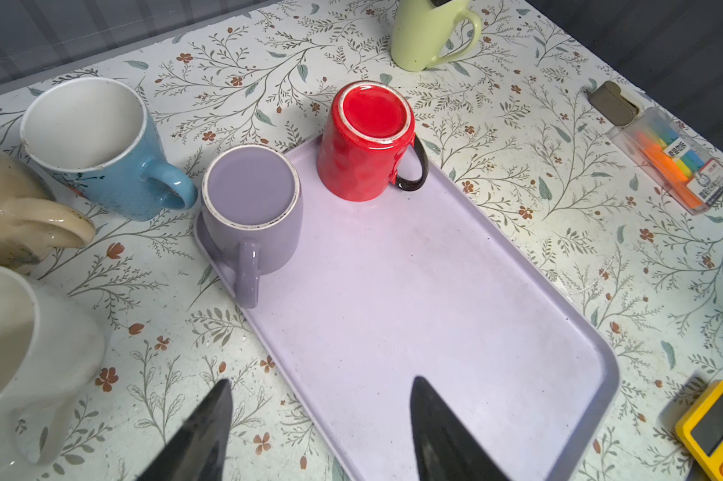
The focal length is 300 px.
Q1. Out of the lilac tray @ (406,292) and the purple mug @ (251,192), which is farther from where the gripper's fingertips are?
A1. the lilac tray

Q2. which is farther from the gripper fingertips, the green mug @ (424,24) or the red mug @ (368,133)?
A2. the green mug

